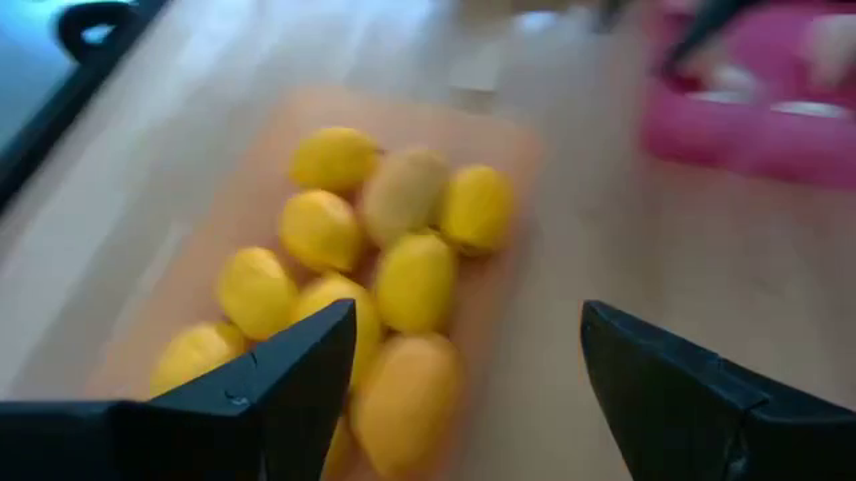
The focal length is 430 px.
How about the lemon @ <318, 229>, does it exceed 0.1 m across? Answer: No
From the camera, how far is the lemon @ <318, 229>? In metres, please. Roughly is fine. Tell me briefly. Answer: I'd estimate 0.27 m.
